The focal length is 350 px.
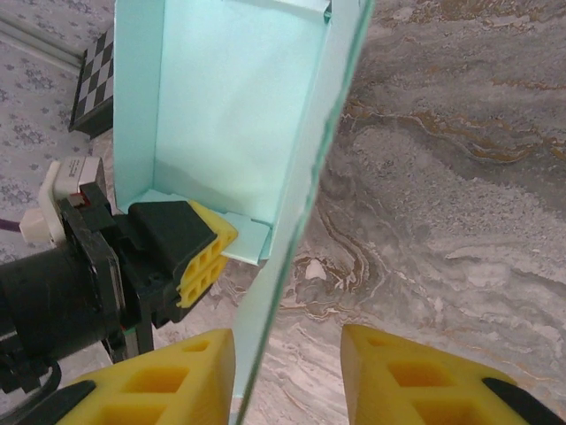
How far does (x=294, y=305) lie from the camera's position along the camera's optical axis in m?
0.313

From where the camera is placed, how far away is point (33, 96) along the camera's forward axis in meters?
0.642

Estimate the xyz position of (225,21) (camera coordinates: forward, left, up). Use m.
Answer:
(0.198, 0.034, 0.110)

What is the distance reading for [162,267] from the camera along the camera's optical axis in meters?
0.191

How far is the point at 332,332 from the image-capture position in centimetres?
28.4

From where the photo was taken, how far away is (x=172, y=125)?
23.6cm

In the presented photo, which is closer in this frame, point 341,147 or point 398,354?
point 398,354

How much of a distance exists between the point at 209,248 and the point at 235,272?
0.164 m

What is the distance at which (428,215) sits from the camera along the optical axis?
9.95 inches

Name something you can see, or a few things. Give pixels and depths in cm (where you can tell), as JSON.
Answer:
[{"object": "box", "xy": [232, 115], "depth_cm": 22.4}, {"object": "thin side panel", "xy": [295, 238]}]

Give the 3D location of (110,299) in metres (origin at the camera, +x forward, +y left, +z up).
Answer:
(0.163, 0.083, -0.041)

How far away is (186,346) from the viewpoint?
0.080 meters

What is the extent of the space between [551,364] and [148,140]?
0.284 metres

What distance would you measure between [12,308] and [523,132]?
0.302 meters

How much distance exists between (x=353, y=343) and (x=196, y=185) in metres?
0.199

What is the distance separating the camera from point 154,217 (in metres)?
0.207

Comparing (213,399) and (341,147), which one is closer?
(213,399)

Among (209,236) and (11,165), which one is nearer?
(209,236)
